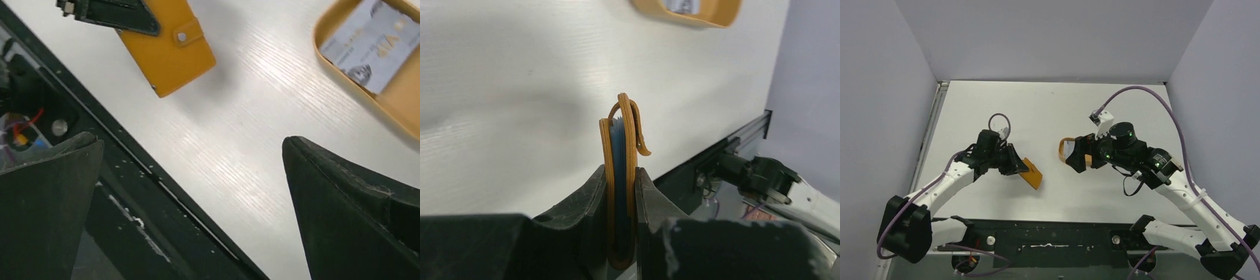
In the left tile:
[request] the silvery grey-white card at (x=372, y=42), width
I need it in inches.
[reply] 3.0 in
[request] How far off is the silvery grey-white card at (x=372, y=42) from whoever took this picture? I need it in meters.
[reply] 0.349 m
